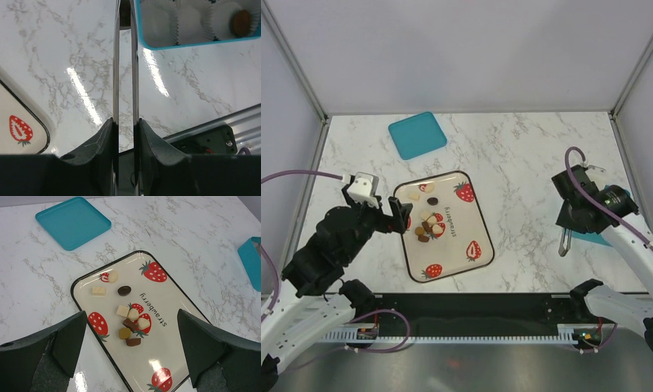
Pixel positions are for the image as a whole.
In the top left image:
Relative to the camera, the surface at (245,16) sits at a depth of 0.266 meters.
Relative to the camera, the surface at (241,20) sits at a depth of 0.267 meters.
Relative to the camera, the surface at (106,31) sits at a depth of 0.289 meters.
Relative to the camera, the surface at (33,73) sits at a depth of 0.309 meters.
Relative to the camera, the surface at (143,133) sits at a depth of 0.109 meters.
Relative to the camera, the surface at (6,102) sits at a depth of 0.321 meters.
